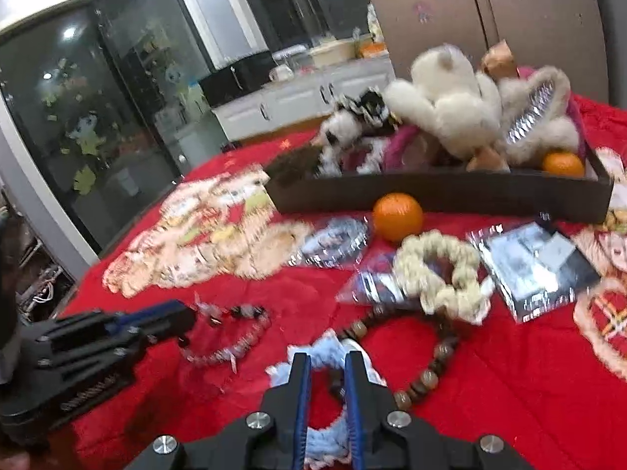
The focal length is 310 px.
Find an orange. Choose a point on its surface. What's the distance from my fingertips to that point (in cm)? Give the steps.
Where the fingertips would meet: pixel (330, 364), depth ~ 12.9 cm
Orange: pixel (398, 214), depth ~ 20.9 cm
Ahead = object depth - fingertip depth = 20.9 - 12.9 = 8.0 cm
Right of the fingertips ~ 4.9 cm
Down from the fingertips ~ -8.4 cm
Straight-line distance = sqrt(ahead**2 + right**2 + down**2) = sqrt(8.0**2 + 4.9**2 + (-8.4)**2) = 12.6 cm
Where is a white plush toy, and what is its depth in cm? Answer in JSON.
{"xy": [455, 104], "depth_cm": 18.6}
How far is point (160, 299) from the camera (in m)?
0.281
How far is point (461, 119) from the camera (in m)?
0.184
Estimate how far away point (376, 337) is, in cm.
17.2
